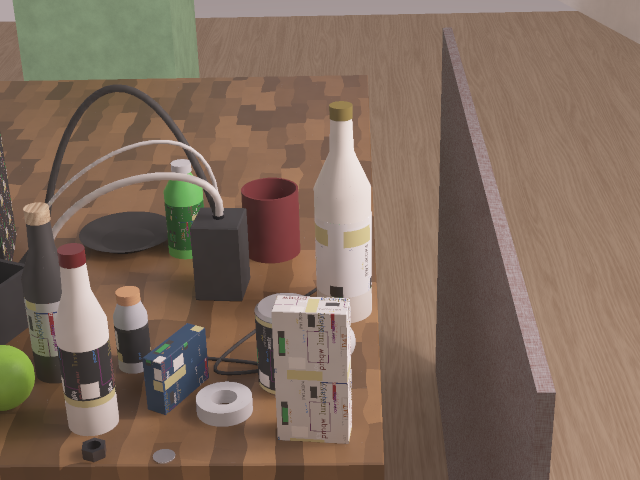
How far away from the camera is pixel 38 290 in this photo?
4.601 feet

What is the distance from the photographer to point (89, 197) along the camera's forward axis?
1.632 metres

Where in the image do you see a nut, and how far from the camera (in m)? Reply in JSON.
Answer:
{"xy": [94, 449], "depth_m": 1.311}

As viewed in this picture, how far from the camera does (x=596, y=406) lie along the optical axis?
8.963ft

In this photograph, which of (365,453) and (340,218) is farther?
(340,218)

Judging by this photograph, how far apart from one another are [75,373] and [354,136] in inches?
40.17

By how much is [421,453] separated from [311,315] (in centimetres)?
140.2

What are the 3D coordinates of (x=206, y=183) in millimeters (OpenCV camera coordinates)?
(-156, -77, 1583)

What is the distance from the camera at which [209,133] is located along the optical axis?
7.375ft

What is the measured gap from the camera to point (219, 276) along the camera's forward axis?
162.4 cm

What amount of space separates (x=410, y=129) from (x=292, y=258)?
8.944 feet

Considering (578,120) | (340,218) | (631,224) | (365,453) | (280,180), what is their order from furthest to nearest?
(578,120), (631,224), (280,180), (340,218), (365,453)

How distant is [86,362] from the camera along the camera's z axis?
131.3 centimetres

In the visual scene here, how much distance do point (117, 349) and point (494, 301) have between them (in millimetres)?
525

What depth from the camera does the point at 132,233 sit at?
184.2 centimetres

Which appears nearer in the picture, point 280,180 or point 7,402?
point 7,402

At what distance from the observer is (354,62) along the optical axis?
17.041 feet

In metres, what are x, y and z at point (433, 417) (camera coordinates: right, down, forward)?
(0.266, 0.416, 2.708)

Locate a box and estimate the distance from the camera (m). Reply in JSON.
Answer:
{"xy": [175, 368], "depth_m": 1.389}
